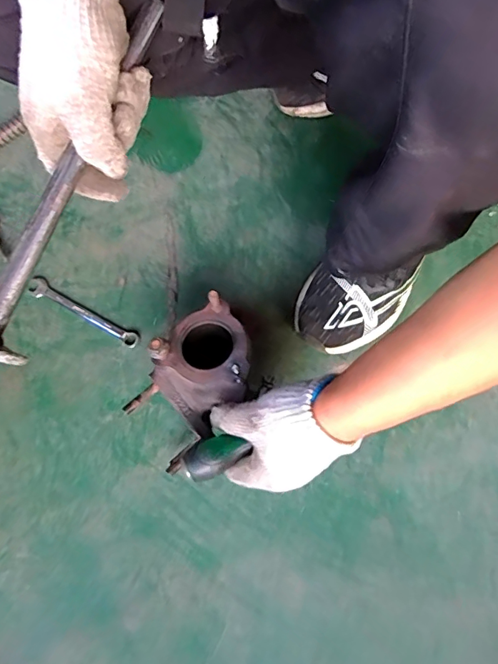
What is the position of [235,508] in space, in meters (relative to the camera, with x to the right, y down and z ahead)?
(-0.014, 0.192, 0.527)

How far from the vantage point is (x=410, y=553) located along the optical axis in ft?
1.641

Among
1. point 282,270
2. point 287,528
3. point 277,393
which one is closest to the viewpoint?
point 277,393

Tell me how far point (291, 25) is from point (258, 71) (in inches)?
2.38

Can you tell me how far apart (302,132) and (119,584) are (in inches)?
23.67

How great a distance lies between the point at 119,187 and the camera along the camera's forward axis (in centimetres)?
39.0

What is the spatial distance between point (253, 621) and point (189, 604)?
6.9 centimetres

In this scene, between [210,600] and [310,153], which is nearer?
[210,600]

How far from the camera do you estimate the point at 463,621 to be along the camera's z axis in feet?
1.581

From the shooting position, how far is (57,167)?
0.366 metres

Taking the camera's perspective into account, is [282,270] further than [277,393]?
Yes

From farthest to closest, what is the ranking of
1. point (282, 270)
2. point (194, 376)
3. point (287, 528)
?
point (282, 270) → point (287, 528) → point (194, 376)

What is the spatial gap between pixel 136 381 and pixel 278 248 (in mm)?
246

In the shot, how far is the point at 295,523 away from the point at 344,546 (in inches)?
2.19

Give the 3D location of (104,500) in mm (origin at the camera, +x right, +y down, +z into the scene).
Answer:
(-160, 185, 541)

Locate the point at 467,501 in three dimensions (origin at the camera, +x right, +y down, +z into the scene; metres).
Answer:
(0.236, 0.182, 0.509)

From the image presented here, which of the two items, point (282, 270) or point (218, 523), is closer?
point (218, 523)

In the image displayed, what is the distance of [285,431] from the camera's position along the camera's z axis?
38.6 cm

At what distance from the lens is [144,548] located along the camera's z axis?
20.63 inches

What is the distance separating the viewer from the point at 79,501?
0.542 meters

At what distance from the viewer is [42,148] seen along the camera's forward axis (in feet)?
1.185

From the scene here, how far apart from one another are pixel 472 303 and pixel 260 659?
1.364 ft

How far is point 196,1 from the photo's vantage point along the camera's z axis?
36.1cm
